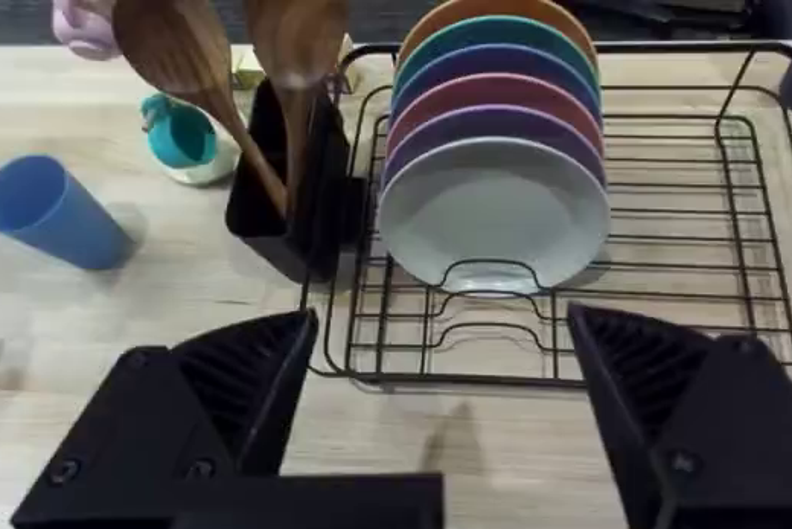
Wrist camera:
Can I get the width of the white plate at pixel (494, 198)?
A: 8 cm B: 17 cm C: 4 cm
B: 17 cm
